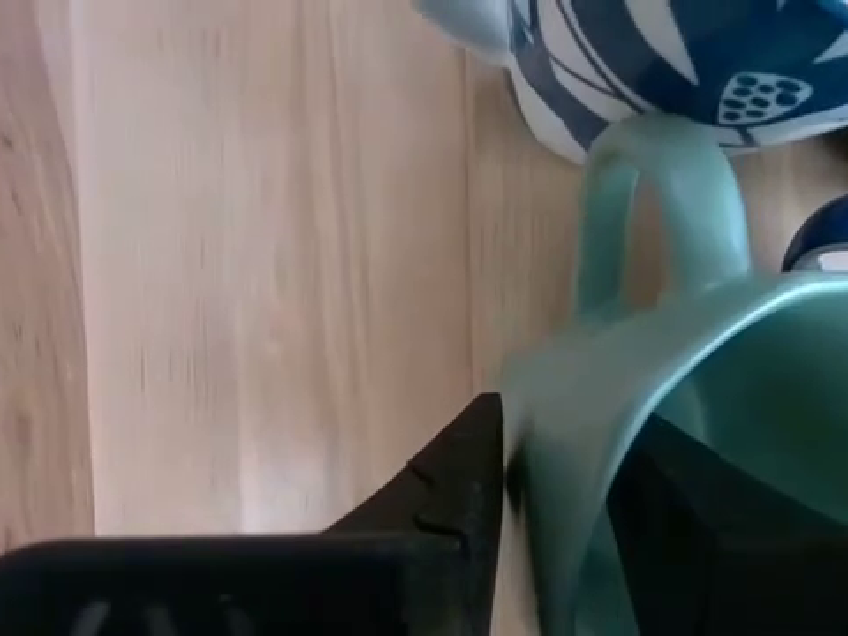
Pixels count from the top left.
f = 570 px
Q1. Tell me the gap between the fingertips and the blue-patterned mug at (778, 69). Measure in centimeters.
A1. Roughly 6.7 centimeters.

